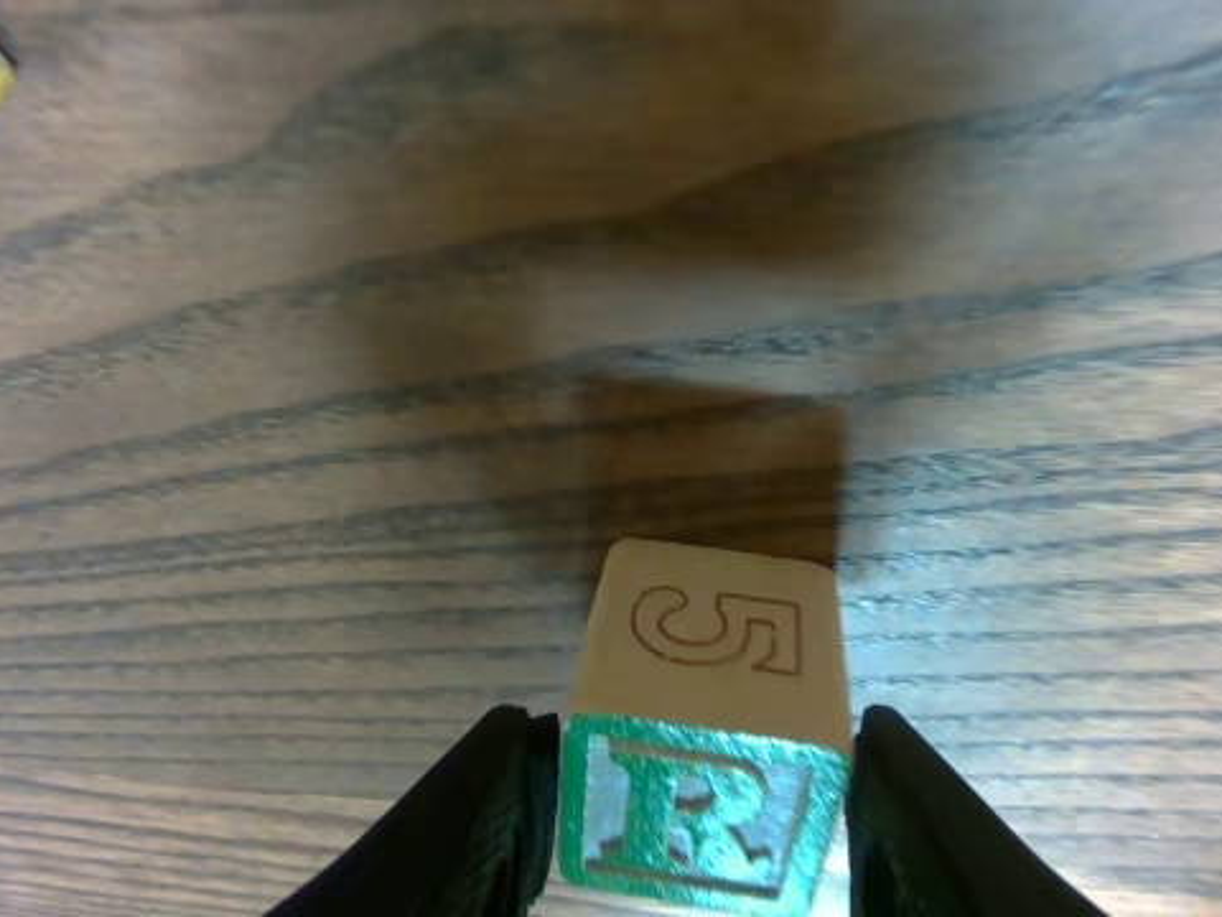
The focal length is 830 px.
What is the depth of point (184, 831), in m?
0.154
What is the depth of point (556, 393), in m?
0.100
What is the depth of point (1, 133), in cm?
9.1
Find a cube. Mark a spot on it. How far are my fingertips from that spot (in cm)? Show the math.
Where the fingertips would meet: pixel (665, 754), depth ~ 9.5 cm
Cube: pixel (706, 742), depth ~ 8.3 cm
Forward = object depth - fingertip depth = 8.3 - 9.5 = -1.2 cm
Right of the fingertips ~ 0.4 cm
Down from the fingertips ~ -0.6 cm
Straight-line distance = sqrt(forward**2 + right**2 + down**2) = sqrt((-1.2)**2 + 0.4**2 + (-0.6)**2) = 1.4 cm
